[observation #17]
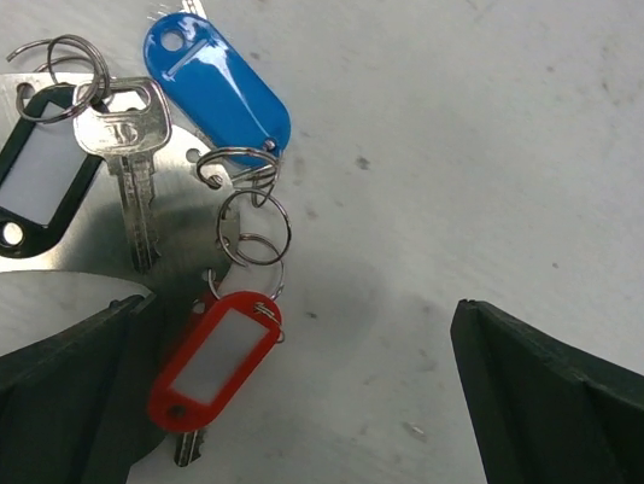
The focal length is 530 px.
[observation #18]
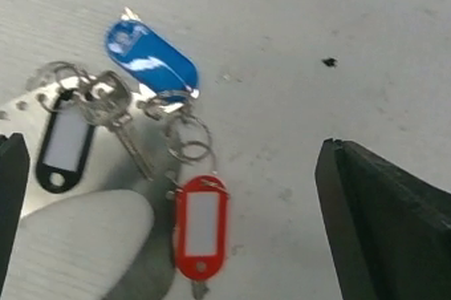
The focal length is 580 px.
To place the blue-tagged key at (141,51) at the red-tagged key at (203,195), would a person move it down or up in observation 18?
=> down
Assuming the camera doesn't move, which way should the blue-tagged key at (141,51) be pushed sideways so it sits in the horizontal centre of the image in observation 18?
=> right
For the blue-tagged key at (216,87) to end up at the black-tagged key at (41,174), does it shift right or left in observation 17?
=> left
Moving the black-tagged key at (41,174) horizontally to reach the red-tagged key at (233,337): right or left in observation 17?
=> right
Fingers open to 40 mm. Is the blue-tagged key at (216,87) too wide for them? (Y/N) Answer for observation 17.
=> N
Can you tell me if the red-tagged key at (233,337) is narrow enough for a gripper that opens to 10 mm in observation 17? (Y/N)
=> N
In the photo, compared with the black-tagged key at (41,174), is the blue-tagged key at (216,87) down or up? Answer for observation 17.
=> up
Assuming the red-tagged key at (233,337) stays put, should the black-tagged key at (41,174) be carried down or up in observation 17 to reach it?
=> down
